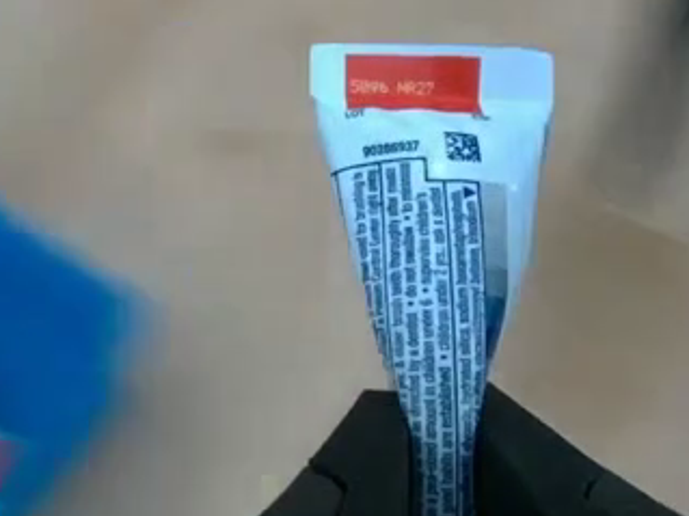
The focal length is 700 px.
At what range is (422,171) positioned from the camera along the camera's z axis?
0.089 metres

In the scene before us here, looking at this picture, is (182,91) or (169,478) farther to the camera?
(182,91)

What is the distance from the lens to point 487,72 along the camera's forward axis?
9.4 cm

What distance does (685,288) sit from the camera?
0.688 feet

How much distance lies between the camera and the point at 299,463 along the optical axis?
185 millimetres

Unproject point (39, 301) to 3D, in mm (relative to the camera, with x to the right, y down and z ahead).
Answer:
(-73, 11, 169)

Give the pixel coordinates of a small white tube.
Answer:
(428, 258)

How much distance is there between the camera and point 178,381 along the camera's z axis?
0.194m

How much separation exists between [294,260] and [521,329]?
7.0 centimetres

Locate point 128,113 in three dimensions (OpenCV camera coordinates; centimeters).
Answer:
(-6.9, -4.6, 22.9)

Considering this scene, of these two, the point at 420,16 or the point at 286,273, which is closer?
the point at 286,273

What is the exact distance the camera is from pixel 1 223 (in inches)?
6.57

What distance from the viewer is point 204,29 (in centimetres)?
24.4

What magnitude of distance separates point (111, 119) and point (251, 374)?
0.316 ft

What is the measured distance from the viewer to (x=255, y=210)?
8.51 inches

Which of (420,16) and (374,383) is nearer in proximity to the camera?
(374,383)

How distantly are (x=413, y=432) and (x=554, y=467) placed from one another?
0.019 m
